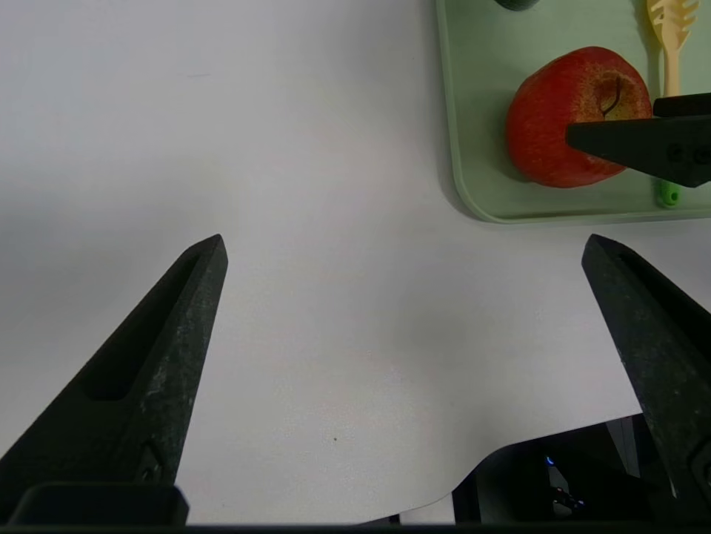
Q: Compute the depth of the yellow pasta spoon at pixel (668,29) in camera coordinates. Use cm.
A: about 35.1 centimetres
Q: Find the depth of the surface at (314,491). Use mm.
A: about 275 millimetres
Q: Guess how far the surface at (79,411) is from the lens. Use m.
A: about 0.072 metres
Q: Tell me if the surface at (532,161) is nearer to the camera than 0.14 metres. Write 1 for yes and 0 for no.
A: 0
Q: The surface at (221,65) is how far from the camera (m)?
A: about 0.270 metres
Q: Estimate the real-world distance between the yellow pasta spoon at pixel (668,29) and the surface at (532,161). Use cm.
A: about 18.3 centimetres
